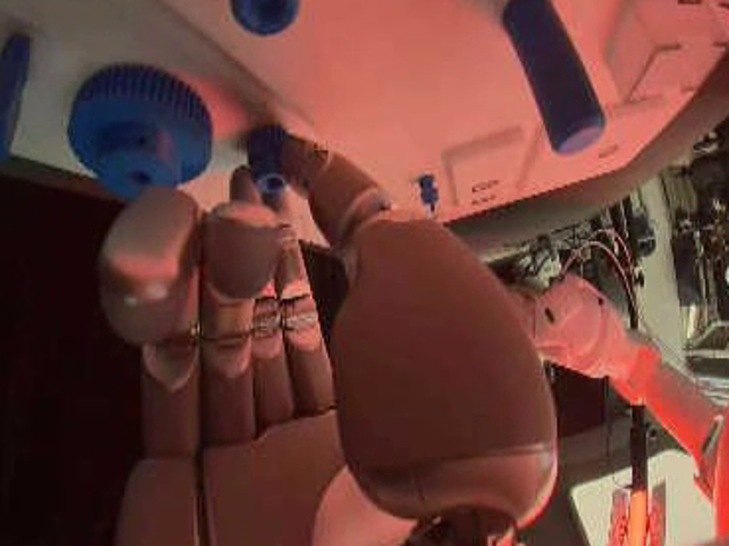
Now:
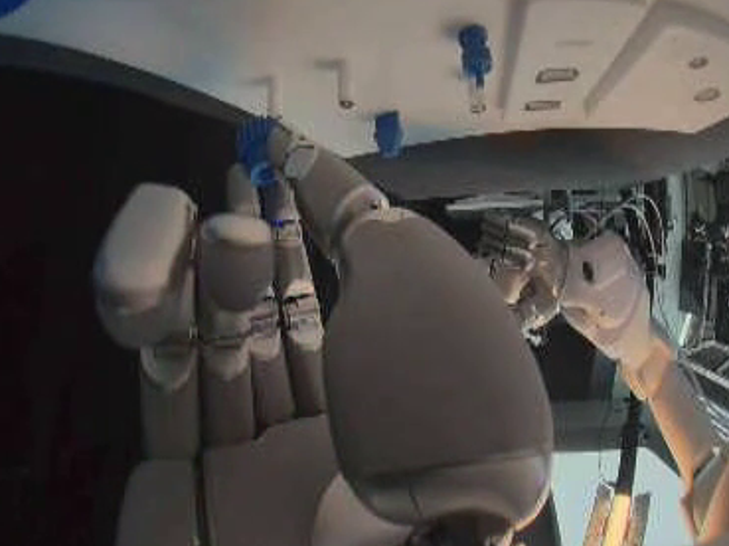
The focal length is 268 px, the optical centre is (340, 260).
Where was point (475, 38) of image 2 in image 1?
[427, 182]
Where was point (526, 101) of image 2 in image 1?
[471, 200]
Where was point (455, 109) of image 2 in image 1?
[423, 214]
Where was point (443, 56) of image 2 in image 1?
[409, 192]
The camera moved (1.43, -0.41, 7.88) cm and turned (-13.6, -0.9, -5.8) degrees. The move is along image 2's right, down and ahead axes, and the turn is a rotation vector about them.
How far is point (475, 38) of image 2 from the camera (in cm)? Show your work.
Same point in image 1: (427, 182)
Lens distortion: too large to triangulate
Depth by eye ~ 9.3 cm
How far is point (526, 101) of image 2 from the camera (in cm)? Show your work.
Same point in image 1: (471, 200)
Lens distortion: too large to triangulate
Depth by eye ~ 13.5 cm
